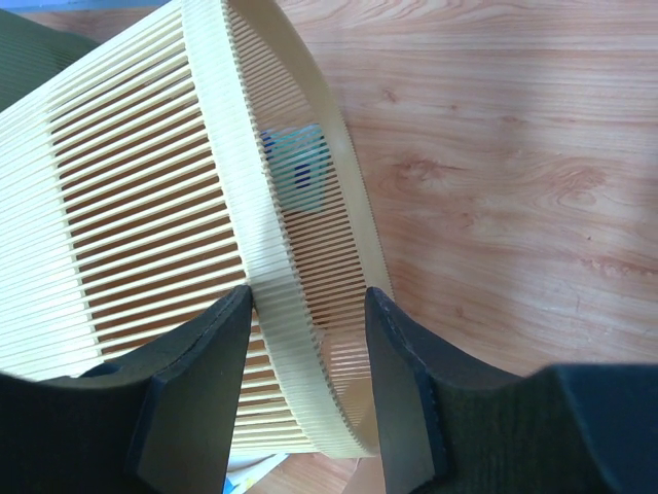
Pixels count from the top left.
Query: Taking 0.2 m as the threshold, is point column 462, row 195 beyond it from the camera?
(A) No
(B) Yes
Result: B
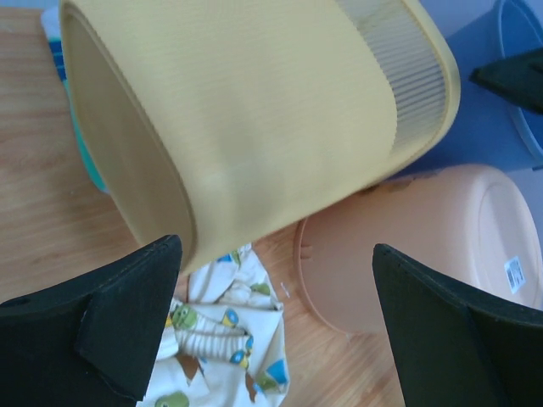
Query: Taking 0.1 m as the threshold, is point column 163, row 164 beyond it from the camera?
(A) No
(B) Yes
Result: B
